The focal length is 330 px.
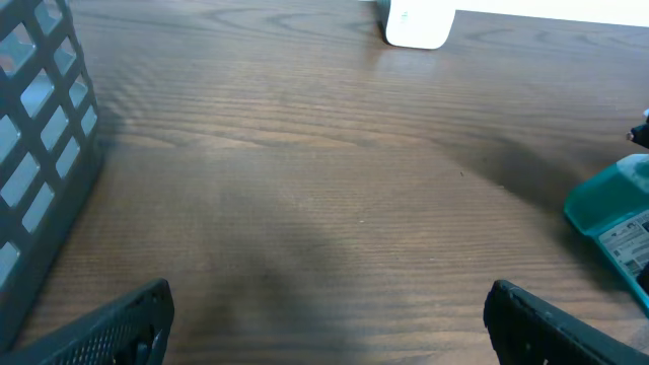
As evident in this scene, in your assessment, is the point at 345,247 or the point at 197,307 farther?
the point at 345,247

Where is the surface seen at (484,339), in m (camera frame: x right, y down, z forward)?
(0.101, 0.100, 0.208)

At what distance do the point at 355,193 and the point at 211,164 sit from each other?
0.120 m

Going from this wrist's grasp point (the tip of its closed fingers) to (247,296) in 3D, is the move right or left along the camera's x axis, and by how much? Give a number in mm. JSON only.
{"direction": "left", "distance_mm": 48}

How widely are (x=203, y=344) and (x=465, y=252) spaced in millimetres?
191

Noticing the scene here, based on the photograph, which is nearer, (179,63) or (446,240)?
(446,240)

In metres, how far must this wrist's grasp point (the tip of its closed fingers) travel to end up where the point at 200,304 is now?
0.134

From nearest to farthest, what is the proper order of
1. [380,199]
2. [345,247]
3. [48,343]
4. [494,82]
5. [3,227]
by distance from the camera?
1. [48,343]
2. [3,227]
3. [345,247]
4. [380,199]
5. [494,82]

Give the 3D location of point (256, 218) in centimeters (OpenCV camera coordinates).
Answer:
(-5.2, 2.6, 24.3)

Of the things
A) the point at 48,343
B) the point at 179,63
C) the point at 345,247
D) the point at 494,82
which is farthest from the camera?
the point at 494,82

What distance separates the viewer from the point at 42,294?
0.189 m

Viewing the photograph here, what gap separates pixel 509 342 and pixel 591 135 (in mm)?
401

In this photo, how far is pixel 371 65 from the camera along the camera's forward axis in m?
0.406

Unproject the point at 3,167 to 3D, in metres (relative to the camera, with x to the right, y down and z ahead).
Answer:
(-0.138, -0.006, 0.139)

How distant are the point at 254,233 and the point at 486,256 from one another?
0.175 metres

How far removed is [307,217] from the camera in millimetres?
250

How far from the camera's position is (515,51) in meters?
0.492

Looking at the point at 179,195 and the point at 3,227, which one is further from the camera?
the point at 179,195

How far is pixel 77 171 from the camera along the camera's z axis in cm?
20.7

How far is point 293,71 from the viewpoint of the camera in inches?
14.72

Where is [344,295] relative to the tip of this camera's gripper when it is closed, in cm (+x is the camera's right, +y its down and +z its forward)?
(1.3, 4.0, 12.0)

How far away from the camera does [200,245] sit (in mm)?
223

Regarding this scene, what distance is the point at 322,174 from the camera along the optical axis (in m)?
0.279

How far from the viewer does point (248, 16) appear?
0.445 meters

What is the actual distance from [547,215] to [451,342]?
157mm

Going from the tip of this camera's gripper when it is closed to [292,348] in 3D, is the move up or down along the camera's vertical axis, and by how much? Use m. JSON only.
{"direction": "down", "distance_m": 0.062}

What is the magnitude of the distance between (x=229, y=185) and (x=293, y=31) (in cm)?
26.9
